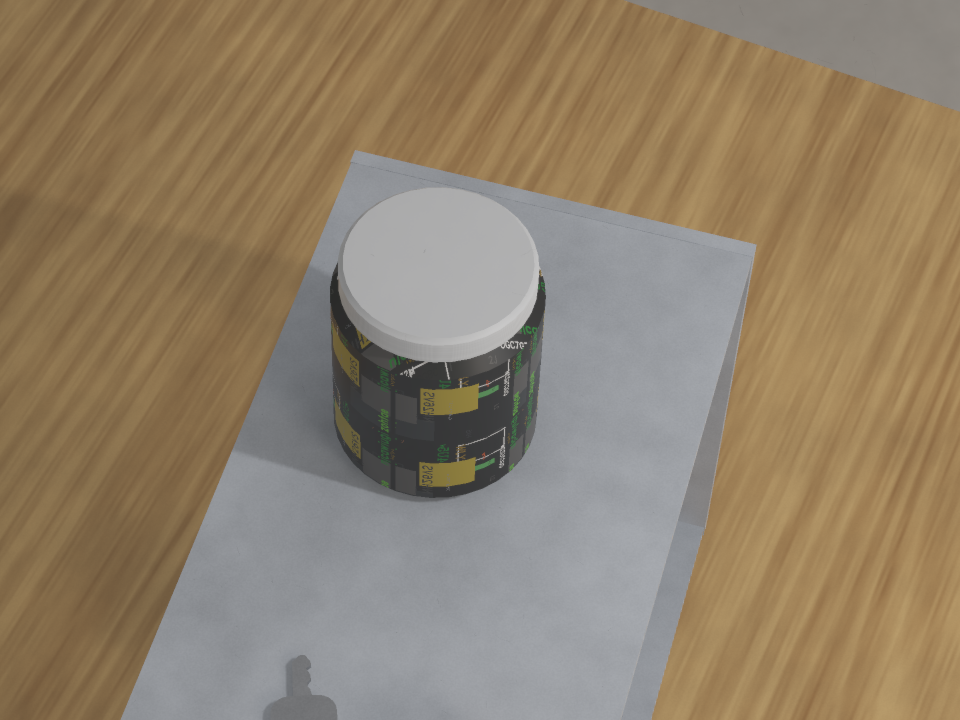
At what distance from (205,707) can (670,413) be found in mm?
239

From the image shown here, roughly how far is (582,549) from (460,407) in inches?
3.53

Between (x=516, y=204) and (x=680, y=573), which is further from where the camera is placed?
(x=680, y=573)

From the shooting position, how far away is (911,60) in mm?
2429

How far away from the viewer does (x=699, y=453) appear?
1.31m

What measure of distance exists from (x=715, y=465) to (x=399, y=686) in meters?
0.32

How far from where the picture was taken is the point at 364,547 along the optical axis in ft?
3.54

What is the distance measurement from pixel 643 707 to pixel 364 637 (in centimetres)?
27.8

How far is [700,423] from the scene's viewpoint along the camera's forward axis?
3.682 ft

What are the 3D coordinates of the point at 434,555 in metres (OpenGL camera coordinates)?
(-0.019, -0.081, -1.079)

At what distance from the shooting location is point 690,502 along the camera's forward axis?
1344 mm

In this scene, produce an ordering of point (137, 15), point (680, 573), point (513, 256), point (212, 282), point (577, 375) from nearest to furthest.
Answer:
point (513, 256) → point (577, 375) → point (680, 573) → point (212, 282) → point (137, 15)

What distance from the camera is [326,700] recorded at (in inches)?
40.72

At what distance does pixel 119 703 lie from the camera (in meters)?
1.30

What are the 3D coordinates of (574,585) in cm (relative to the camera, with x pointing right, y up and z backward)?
(3.9, -9.2, -107.3)

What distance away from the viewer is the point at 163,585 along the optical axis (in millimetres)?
1337

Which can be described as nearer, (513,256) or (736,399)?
(513,256)
